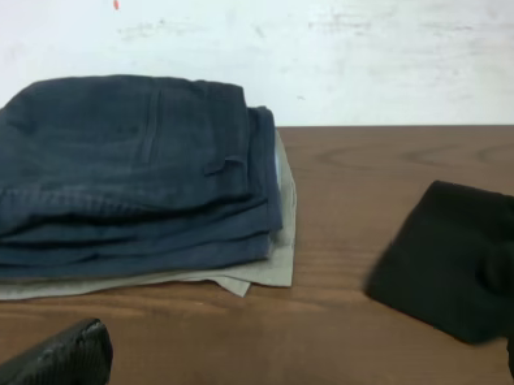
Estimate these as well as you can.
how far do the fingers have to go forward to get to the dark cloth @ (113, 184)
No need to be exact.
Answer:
22cm
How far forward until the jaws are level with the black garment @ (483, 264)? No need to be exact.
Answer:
22cm
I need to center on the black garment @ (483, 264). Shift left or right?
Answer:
Right
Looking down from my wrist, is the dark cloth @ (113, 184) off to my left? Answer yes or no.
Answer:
Yes
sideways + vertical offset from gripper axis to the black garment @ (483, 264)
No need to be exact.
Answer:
Right 14cm, down 14cm
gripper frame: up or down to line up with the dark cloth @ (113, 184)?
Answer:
Down
